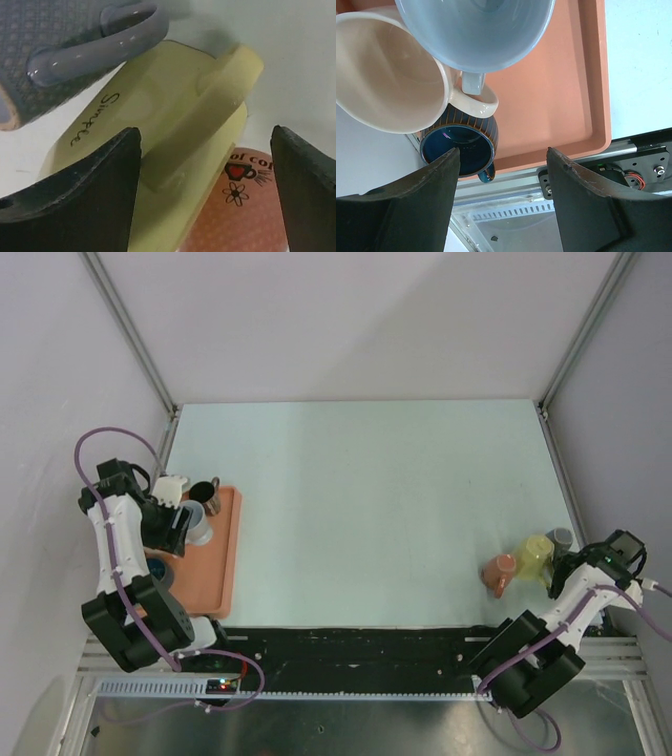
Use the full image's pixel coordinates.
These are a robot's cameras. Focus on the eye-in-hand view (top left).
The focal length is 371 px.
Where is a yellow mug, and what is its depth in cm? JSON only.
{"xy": [176, 148], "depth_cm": 14.5}
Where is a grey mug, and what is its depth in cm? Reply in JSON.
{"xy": [35, 25], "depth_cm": 15.0}
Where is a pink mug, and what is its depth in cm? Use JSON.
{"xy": [228, 240], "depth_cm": 19.6}
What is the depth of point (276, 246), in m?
0.205
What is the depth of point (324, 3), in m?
0.166
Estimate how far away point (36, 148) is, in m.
0.349
